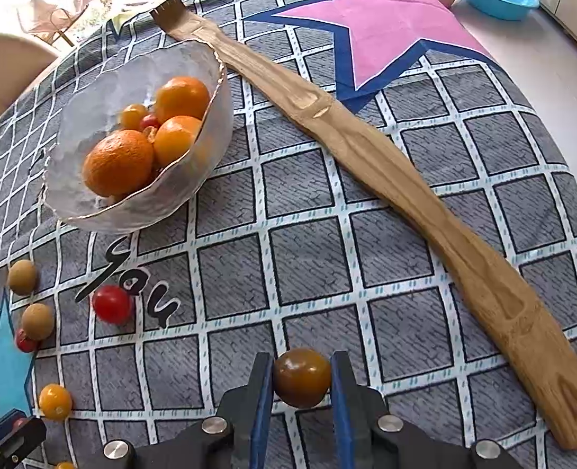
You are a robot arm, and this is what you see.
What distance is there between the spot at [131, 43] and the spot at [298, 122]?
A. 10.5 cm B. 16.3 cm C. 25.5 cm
C.
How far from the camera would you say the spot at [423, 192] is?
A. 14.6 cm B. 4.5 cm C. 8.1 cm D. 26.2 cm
A.
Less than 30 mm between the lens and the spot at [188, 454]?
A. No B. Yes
A.
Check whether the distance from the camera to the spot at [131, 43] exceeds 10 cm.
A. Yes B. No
A.
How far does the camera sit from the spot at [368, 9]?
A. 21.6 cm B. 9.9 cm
A.
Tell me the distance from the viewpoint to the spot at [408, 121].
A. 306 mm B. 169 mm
B.
